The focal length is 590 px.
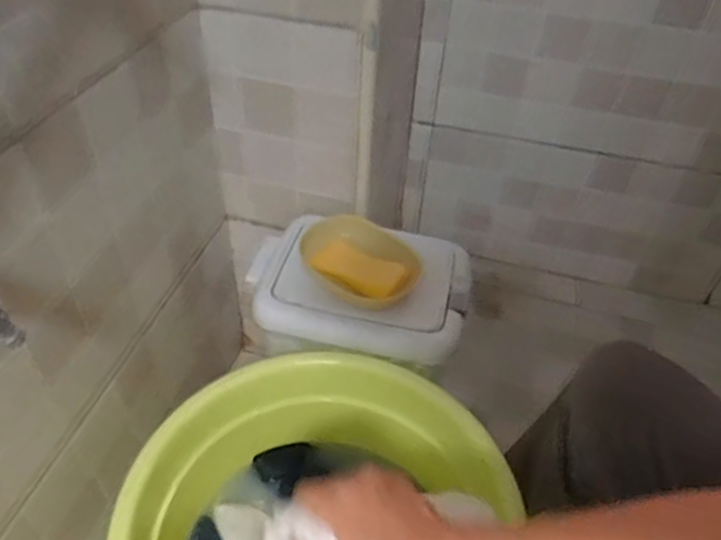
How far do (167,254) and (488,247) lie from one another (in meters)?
0.695

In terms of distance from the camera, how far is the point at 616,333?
112.4 centimetres

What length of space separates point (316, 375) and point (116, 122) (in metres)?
0.329

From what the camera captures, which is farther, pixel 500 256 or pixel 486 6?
pixel 500 256

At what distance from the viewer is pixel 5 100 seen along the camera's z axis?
426 mm

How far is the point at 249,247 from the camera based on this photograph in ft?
3.011

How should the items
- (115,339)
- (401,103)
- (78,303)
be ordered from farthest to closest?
1. (401,103)
2. (115,339)
3. (78,303)

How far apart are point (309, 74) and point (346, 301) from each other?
0.260 m

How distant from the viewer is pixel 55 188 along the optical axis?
1.643 feet

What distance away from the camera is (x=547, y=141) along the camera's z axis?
102.9cm

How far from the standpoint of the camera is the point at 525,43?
0.946 m

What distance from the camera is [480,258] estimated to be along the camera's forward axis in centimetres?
122.4

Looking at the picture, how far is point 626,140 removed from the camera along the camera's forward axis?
3.268ft

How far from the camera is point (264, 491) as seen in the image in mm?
698

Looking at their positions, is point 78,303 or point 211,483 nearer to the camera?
point 78,303

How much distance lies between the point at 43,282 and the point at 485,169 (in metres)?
0.809

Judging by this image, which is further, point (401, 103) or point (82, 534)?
point (401, 103)

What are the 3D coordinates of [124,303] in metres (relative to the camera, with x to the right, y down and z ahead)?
(-0.261, 0.037, 0.651)

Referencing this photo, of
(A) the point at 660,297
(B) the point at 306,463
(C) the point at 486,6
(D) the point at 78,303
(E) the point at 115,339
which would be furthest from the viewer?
(A) the point at 660,297

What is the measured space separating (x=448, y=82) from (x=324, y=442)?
0.641 m

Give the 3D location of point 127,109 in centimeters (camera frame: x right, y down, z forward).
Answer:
(-22.5, -15.5, 56.8)

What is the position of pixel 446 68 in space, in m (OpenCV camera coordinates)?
(0.147, -0.343, 1.005)

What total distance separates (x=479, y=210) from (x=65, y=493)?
85.1 cm
